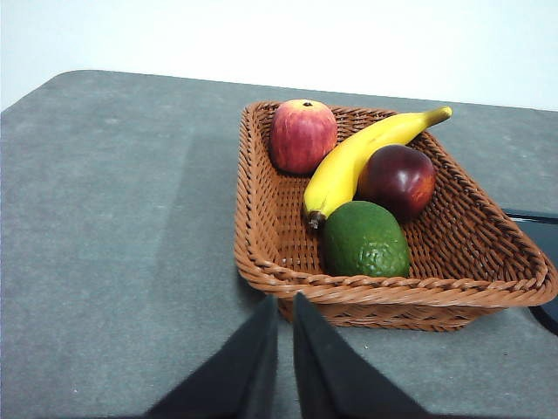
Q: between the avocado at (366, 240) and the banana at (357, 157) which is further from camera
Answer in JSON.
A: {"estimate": "banana"}
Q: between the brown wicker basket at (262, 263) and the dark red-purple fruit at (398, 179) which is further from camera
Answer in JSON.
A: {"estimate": "dark red-purple fruit"}
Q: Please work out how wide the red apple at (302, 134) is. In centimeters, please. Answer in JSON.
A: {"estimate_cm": 6.7}
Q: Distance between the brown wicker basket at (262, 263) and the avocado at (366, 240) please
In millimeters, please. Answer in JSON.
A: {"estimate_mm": 73}
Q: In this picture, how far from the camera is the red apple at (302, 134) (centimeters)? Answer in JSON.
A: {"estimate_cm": 37.9}
